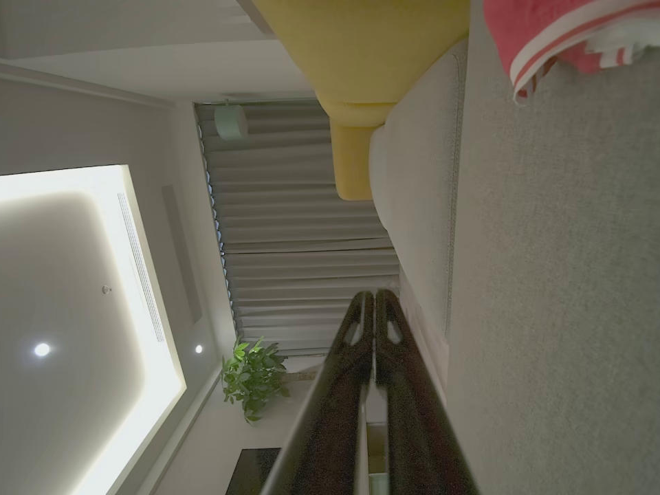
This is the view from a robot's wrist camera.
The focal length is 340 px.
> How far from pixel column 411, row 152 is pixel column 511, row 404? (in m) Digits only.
0.619
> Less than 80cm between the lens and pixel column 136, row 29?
nope
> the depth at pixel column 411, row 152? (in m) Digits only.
0.751
